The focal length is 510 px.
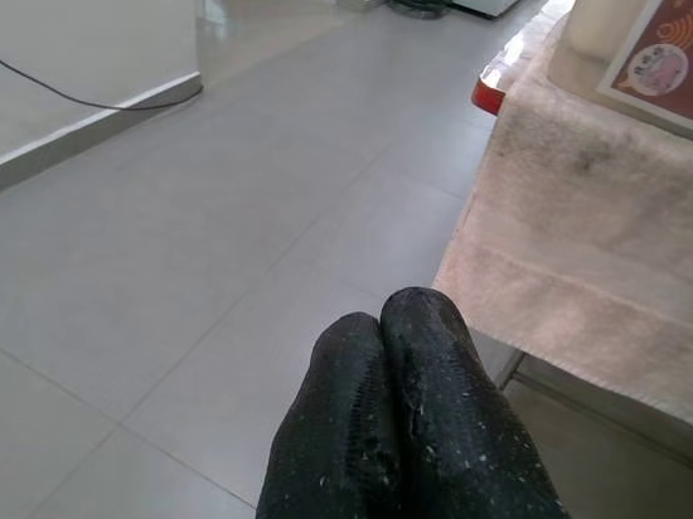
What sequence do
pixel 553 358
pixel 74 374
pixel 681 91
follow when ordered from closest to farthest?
pixel 681 91 < pixel 553 358 < pixel 74 374

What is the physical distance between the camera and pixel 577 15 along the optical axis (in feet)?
1.361

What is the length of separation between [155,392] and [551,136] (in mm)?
871

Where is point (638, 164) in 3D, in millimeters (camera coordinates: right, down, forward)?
(200, -65, 355)

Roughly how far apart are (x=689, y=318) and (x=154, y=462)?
0.848m

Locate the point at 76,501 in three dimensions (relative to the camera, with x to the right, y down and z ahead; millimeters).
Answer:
(-445, 400, 836)

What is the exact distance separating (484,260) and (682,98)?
194 mm

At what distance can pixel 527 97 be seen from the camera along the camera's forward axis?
0.390 metres

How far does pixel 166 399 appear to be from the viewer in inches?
38.59

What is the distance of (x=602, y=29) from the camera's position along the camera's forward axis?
37.9cm

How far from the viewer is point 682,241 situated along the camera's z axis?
1.126ft

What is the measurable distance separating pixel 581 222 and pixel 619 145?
66 mm

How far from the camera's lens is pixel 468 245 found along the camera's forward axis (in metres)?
0.477

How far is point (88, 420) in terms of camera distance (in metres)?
0.930

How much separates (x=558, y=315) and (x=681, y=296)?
0.106 meters

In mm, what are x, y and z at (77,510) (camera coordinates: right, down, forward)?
(-439, 410, 828)

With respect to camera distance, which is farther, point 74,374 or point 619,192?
point 74,374

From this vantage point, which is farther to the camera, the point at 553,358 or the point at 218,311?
the point at 218,311

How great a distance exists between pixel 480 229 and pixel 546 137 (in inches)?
4.03

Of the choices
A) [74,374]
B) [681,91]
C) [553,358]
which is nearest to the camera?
[681,91]

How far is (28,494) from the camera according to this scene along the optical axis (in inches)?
32.85

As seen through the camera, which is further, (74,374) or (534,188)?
(74,374)

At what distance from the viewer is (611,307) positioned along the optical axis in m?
0.410
